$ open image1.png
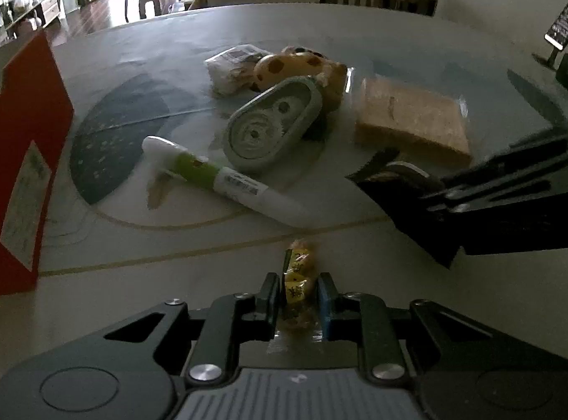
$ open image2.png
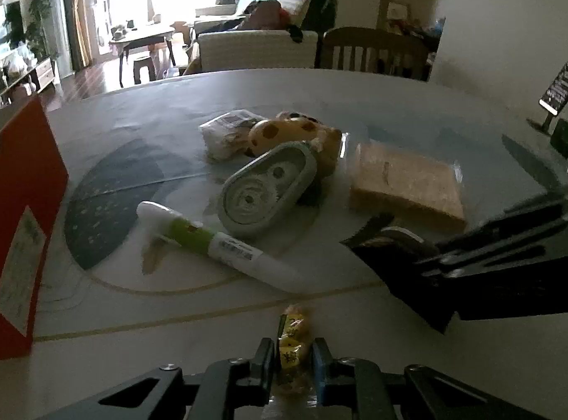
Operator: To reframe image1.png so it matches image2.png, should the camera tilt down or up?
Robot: up
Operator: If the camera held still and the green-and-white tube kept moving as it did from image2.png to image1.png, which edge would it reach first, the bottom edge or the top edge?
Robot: the top edge
